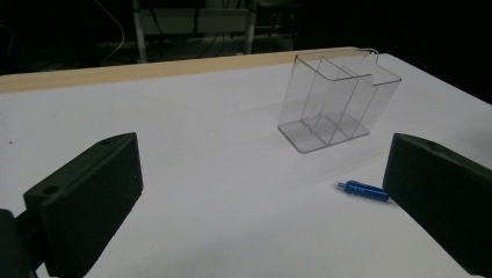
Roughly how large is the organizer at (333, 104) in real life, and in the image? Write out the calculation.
Actual size ≈ 13.4 cm
Edge pixels: (282, 105), (391, 95)
Apparent size = √((391 - 282)² + (105 - 95)²) = 109 px
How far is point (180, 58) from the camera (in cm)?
184.8
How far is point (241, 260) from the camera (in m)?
0.20
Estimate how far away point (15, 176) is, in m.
0.23
